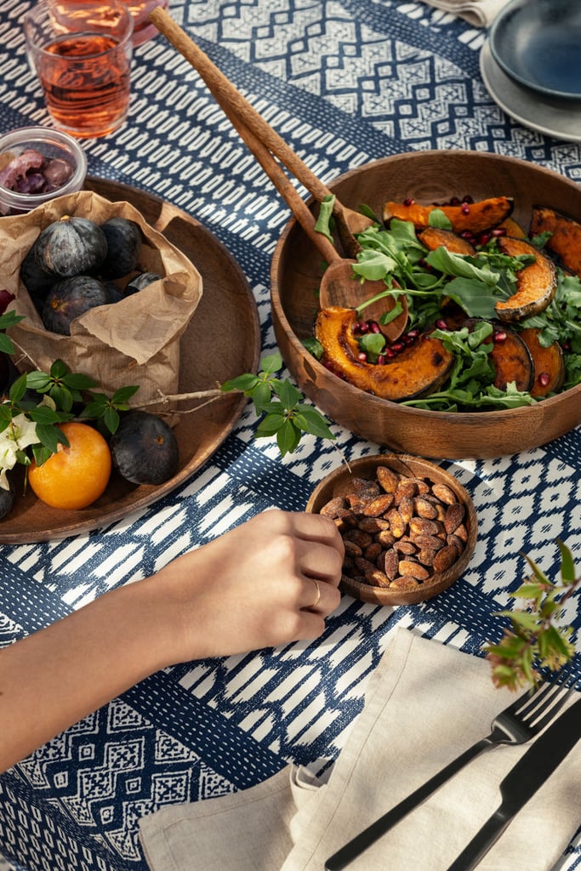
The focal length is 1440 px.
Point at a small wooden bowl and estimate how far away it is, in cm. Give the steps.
Pixel: (407, 471)
Edges: (358, 459), (441, 591)
Apparent span = √((441 - 358)² + (591 - 459)²) = 156 px
Actual span ≈ 10.3 cm
Depth = focal length × actual span / apparent span = 1440 × 10.3 / 156 = 95.1 cm
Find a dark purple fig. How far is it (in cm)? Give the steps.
Pixel: (145, 448)
Edges: (128, 413), (160, 483)
Apparent span = √((160 - 128)² + (483 - 413)²) = 77 px
Actual span ≈ 5.1 cm
Depth = focal length × actual span / apparent span = 1440 × 5.1 / 77 = 95.4 cm
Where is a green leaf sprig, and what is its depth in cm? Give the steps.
Pixel: (280, 406)
Edges: (247, 372), (331, 439)
Apparent span = √((331 - 247)² + (439 - 372)²) = 107 px
Actual span ≈ 6.9 cm
Depth = focal length × actual span / apparent span = 1440 × 6.9 / 107 = 92.9 cm
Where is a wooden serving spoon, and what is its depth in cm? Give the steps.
Pixel: (264, 150)
Edges: (159, 7), (397, 336)
Apparent span = √((397 - 159)² + (336 - 7)²) = 406 px
Actual span ≈ 29.2 cm
Depth = focal length × actual span / apparent span = 1440 × 29.2 / 406 = 103.6 cm
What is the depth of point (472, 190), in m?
1.102
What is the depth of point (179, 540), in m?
0.969
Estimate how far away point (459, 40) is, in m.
1.274
